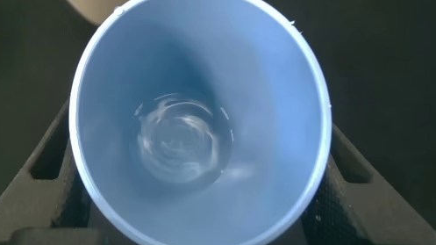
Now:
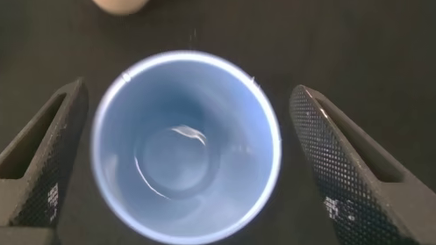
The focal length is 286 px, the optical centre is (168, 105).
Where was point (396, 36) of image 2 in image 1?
[374, 43]
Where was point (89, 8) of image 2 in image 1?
[76, 20]
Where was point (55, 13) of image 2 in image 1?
[43, 25]
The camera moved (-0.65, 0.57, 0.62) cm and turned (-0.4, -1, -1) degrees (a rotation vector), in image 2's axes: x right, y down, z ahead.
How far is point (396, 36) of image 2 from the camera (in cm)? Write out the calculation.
Match in image 1: (374, 43)
Lens distortion: small
Corrected for the turn = (374, 43) rotated by (0.4, 1, 1) degrees = (383, 44)
Disparity in x = 383 - 396 = -13 px
Pixels from centre = 383 - 168 = 215 px
Depth = (focal length · move right - pixels from centre · move ahead) / disparity = (286 · (-0.65) - 215 · 0.62) / (-13) = (-185.9 - 133.3) / (-13) = -319.2 / (-13) = 24.6 cm
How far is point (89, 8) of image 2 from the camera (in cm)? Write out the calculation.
Match in image 1: (76, 20)
Lens distortion: small
Corrected for the turn = (76, 20) rotated by (0.4, 1, 1) degrees = (83, 17)
Disparity in y = 17 - 8 = 9 px, too small to triangulate
Depth by eye ≈ 24.6 cm
